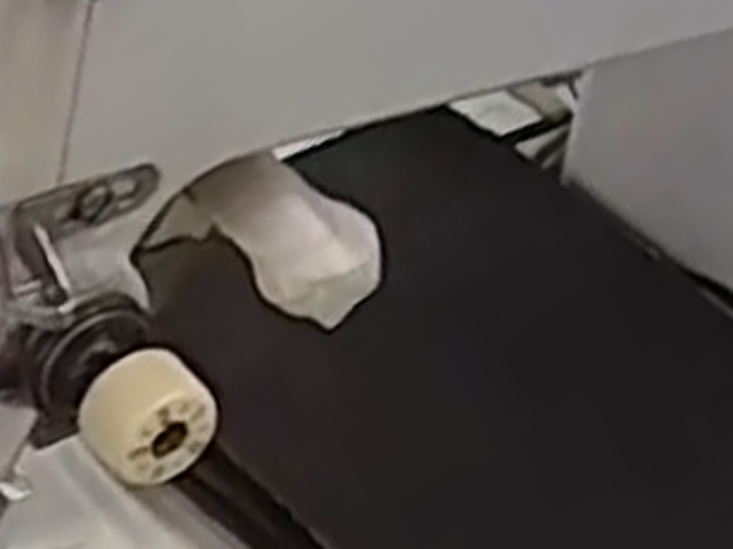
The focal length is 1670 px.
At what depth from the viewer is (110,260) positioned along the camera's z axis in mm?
280

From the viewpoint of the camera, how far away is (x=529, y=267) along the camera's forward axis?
47.4 centimetres

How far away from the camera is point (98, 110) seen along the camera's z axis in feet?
0.859

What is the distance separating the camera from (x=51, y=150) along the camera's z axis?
249mm

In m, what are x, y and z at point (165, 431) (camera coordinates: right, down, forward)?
(-0.032, 0.025, 0.268)

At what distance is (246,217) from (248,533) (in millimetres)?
129

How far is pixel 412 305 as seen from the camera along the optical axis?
0.457 m

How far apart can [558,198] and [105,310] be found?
25.1 centimetres

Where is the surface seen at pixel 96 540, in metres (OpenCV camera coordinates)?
(-0.066, 0.065, 0.407)

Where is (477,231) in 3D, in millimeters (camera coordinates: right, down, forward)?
(32, -12, 483)

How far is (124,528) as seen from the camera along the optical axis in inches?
16.09

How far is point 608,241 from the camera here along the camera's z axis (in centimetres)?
48.7

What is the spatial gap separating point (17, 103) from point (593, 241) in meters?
0.269

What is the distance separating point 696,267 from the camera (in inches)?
18.88

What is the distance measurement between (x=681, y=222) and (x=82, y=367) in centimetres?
24.8

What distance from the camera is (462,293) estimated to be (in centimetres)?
46.3

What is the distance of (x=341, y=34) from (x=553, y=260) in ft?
0.687
